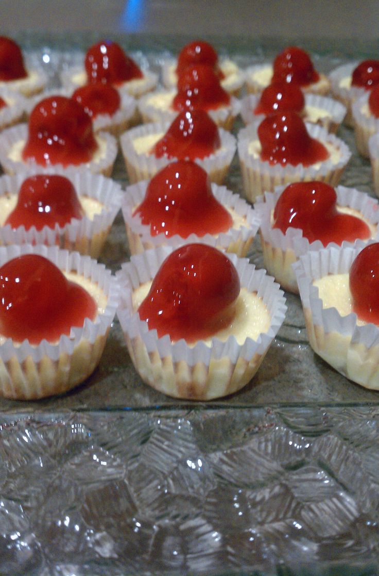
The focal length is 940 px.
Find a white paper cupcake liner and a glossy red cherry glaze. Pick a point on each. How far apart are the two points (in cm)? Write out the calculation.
White paper cupcake liner: pixel (200, 357), depth ≈ 25.6 cm
Glossy red cherry glaze: pixel (192, 294), depth ≈ 25.6 cm
Offset in the image plane ≈ 1.7 cm
Depth offset = 25.6 − 25.6 = 0.0 cm
Total distance = √(offset in the image plane² + depth offset²) = √(1.7² + 0.0²) = 1.7 cm
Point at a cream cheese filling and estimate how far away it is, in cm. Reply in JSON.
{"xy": [241, 322], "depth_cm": 27.0}
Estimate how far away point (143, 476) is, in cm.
22.4
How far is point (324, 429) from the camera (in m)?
0.230
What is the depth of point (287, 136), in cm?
34.4
